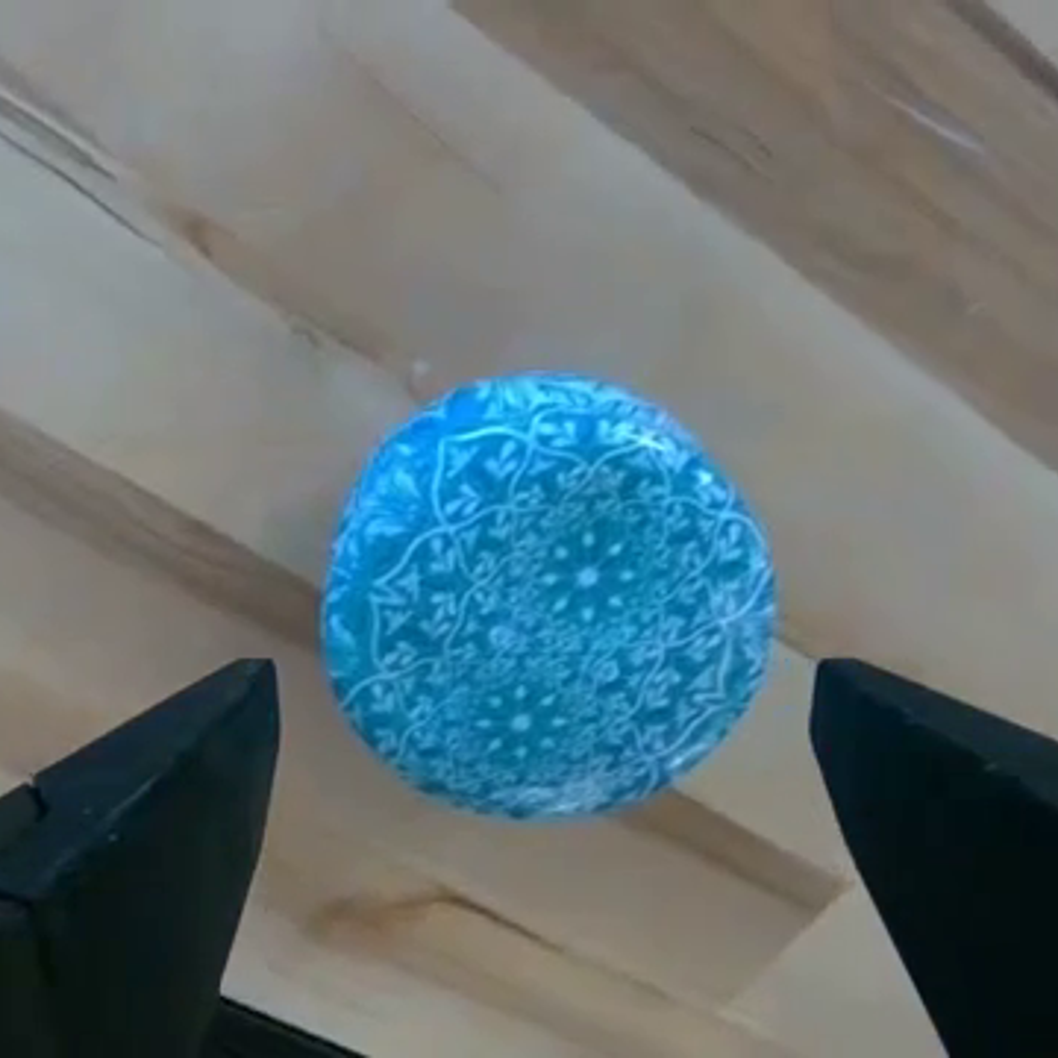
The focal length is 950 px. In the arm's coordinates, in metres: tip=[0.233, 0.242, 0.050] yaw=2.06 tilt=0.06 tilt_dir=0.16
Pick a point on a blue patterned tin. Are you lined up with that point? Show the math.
Blue patterned tin: at (551, 639)
Spot straight below the gripper: (555, 613)
Gap right in the image ≈ 0.000 m
Gap up in the image ≈ -0.004 m
Image right, in the arm's axes = (cos(yaw), sin(yaw)) = (cos(2.06), sin(2.06)) = (-0.470, 0.883)
Image up, in the arm's axes = (-sin(yaw), cos(yaw)) = (-0.883, -0.470)
Move = gap right · image right + gap up · image up = 0.000 · (-0.470, 0.883) + (-0.004) · (-0.883, -0.470) = (0.004, 0.002) m
Goal = tip + move = (0.233, 0.242) + (0.004, 0.002) = (0.237, 0.244) m
Length of the move = √(0.004² + 0.002²) = 0.004 m
Lined up (within 0.02 m)? 0.004 < 0.02, so yes
